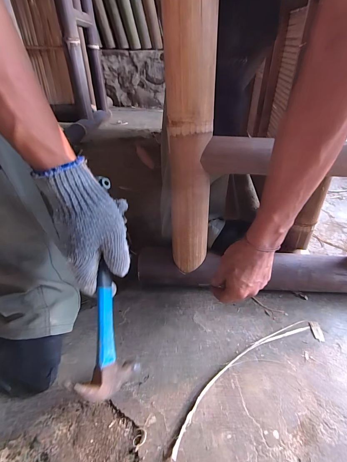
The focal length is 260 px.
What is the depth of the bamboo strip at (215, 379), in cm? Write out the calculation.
Edge pixels: (170, 456), (307, 321)
Actual size ~ 29.2 cm
Size in pixels = sqrt((307 - 170)**2 + (456 - 321)**2) = 192 px
Distance = focal length * actual size / size in pixels = 260 * 29.2 / 192 = 39.5 cm
